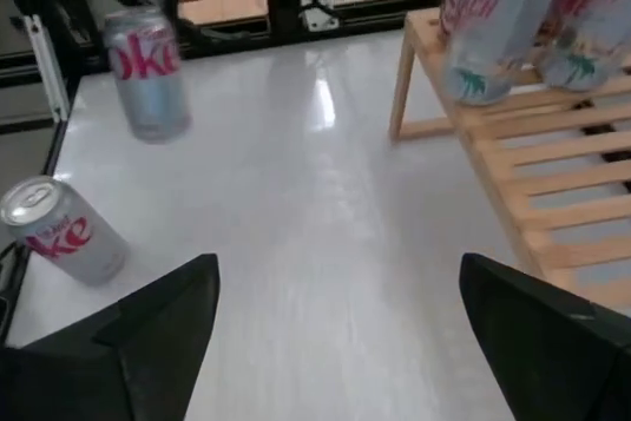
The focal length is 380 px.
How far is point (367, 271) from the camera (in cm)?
41.8
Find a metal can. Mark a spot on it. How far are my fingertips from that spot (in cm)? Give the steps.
Where the fingertips would meet: pixel (343, 277), depth ≈ 10.9 cm
Metal can: pixel (51, 219), depth ≈ 33.9 cm
Ahead = object depth − fingertip depth = 33.9 − 10.9 = 23.0 cm
Right of the fingertips ≈ -23.9 cm
Down from the fingertips ≈ -1.1 cm
Distance = √(ahead² + right² + down²) = √(23.0² + (-23.9)² + (-1.1)²) = 33.2 cm
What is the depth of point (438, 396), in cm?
34.5
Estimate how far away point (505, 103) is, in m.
0.31
